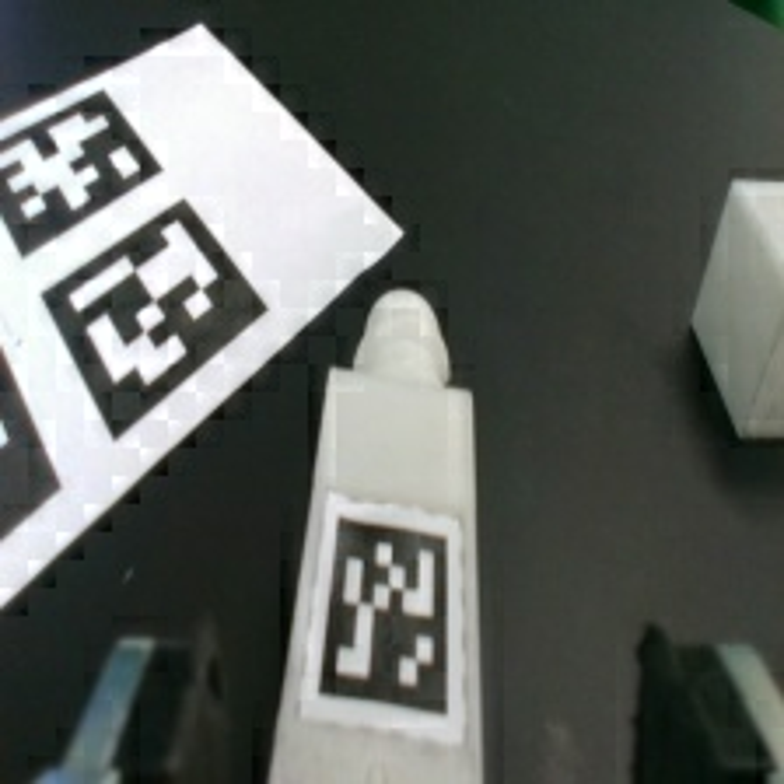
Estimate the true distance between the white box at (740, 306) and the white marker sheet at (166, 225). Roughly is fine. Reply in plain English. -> roughly 18 centimeters
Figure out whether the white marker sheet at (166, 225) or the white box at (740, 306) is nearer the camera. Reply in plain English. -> The nearer one is the white box.
